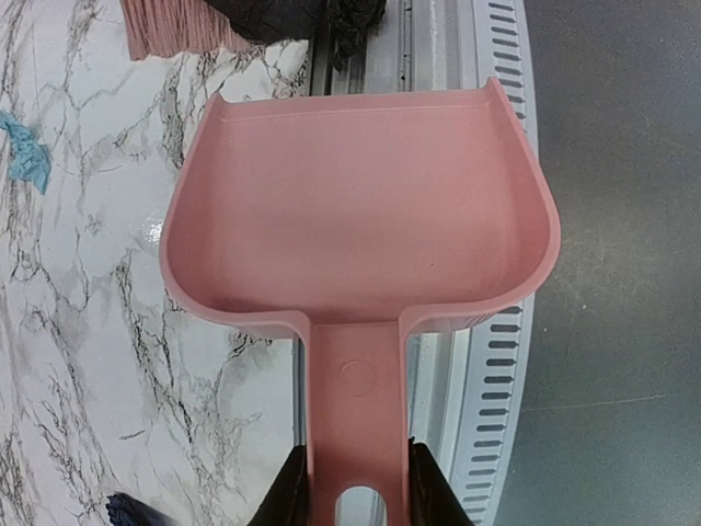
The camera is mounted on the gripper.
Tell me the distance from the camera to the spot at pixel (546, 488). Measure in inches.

8.1 inches.

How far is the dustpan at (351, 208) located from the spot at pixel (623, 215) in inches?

7.3 inches.

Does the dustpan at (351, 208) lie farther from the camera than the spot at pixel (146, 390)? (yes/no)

No.

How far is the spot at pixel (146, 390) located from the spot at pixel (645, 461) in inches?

14.7 inches.

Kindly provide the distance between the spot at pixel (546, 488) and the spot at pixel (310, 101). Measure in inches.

11.2 inches.

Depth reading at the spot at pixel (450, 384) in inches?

8.1 inches.

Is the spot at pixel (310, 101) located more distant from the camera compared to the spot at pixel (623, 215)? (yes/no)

No.

